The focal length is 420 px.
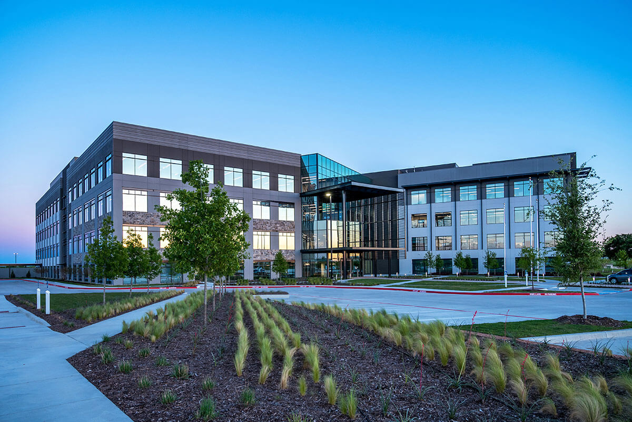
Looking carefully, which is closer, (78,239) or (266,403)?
(266,403)

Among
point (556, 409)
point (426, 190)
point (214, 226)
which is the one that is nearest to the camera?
point (556, 409)

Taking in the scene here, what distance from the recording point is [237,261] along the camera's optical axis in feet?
60.2

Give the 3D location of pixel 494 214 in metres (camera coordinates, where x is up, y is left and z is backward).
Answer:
(-0.60, -27.27, -63.50)

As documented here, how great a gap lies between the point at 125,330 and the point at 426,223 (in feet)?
202

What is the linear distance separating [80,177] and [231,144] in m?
21.9

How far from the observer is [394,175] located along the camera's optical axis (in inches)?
2889

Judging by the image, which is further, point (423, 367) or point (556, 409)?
point (423, 367)

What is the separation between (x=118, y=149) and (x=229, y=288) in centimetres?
1976

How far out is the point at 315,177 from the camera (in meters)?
59.3

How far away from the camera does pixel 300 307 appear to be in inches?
707

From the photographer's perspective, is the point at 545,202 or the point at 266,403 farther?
the point at 545,202

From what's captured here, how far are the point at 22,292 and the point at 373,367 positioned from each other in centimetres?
3600

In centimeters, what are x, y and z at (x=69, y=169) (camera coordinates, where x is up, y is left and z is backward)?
(639, 3760, -6359)

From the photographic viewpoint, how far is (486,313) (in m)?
17.1

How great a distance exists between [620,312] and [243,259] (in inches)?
1511

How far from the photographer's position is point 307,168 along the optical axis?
196 feet

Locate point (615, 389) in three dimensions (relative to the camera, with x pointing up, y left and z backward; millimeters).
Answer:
(-2780, -4690, -6512)

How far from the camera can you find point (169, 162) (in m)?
48.1

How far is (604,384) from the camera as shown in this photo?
20.5ft

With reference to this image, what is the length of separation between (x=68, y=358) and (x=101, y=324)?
5.72 metres

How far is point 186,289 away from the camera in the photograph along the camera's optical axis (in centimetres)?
3697

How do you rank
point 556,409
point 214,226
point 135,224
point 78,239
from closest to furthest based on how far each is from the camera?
point 556,409
point 214,226
point 135,224
point 78,239
